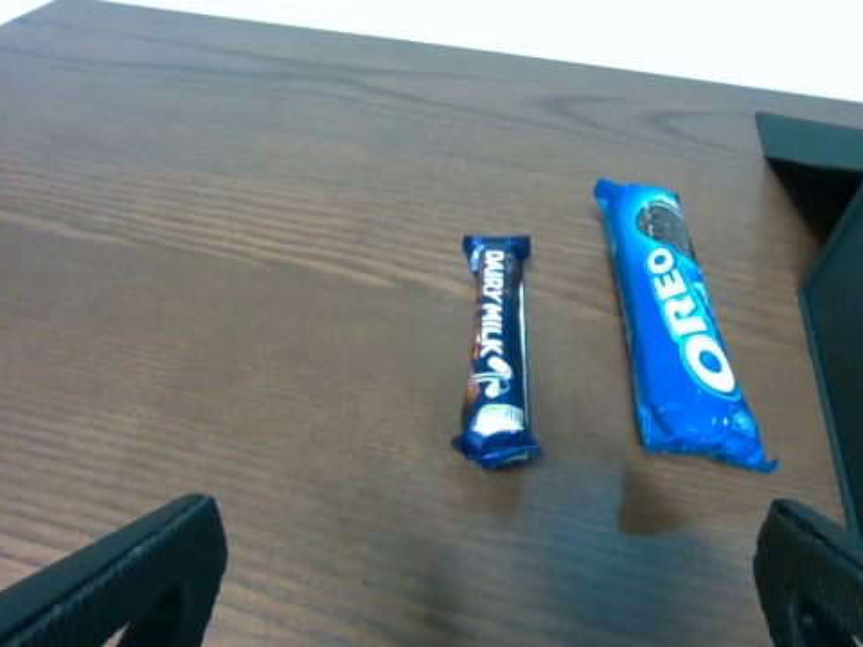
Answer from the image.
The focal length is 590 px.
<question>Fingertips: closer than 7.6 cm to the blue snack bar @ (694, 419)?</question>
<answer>No.</answer>
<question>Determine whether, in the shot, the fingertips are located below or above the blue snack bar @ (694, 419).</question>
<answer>Below.</answer>
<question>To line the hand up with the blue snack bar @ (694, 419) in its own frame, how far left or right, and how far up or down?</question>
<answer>Right by 8.7 cm; down by 6.9 cm.</answer>
